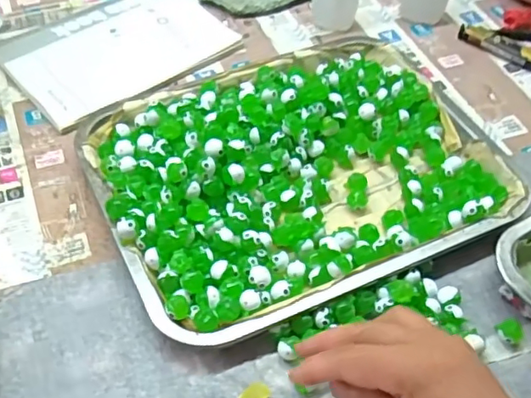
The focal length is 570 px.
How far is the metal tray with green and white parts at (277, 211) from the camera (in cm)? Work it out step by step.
Edge pixels: (93, 191), (529, 191)
Real size ≈ 33.8 cm
Size in the image = 529 − 93 = 436 px
Depth = focal length × real size ÷ size in the image = 570 × 33.8 ÷ 436 = 44.2 cm
